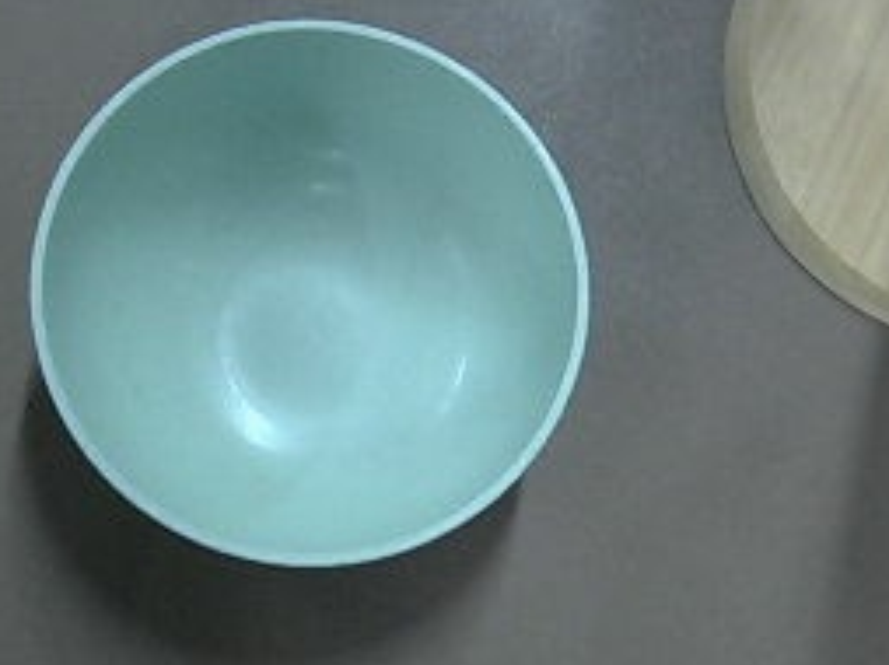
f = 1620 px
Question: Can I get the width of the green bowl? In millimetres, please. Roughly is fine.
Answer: 134 mm

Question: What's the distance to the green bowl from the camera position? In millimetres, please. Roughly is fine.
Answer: 438 mm

